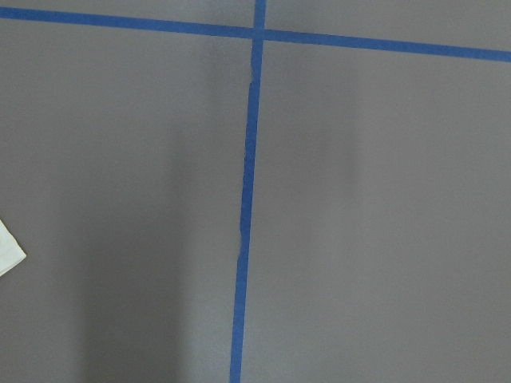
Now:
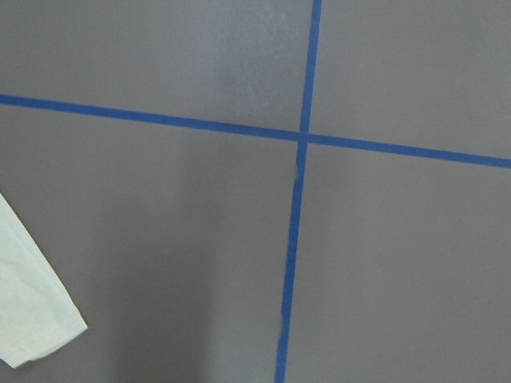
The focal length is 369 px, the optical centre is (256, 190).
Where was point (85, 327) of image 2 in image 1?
[24, 256]
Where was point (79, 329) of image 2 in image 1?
[17, 258]
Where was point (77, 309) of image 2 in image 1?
[13, 236]
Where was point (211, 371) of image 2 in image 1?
[166, 294]
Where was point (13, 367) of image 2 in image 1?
out of view
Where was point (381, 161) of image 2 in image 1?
[348, 58]
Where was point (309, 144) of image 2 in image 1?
[265, 42]
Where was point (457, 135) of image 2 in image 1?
[434, 25]
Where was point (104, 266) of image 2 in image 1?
[40, 188]
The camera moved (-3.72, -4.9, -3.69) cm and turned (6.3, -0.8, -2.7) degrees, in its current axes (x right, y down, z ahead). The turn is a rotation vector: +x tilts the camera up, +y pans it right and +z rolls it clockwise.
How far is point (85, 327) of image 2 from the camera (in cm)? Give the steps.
Same point in image 1: (24, 256)
Lens distortion: small
Corrected for the turn = (24, 256) rotated by (-6.3, 0.8, 2.7) degrees = (22, 287)
Parallax in x = 22 - 85 = -63 px
Pixels from centre = 22 - 256 = -234 px
Depth = (focal length * move right - pixels from centre * move ahead) / parallax = (369 * (-3.72) - (-234) * (-3.69)) / (-63) = (-1372.68 - 863.46) / (-63) = -2236.14 / (-63) = 35.5 cm
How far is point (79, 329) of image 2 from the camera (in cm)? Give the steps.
Same point in image 1: (17, 258)
Lens distortion: small
Corrected for the turn = (17, 258) rotated by (-6.3, 0.8, 2.7) degrees = (14, 289)
Parallax in x = 14 - 79 = -65 px
Pixels from centre = 14 - 256 = -242 px
Depth = (focal length * move right - pixels from centre * move ahead) / parallax = (369 * (-3.72) - (-242) * (-3.69)) / (-65) = (-1372.68 - 892.98) / (-65) = -2265.66 / (-65) = 34.9 cm
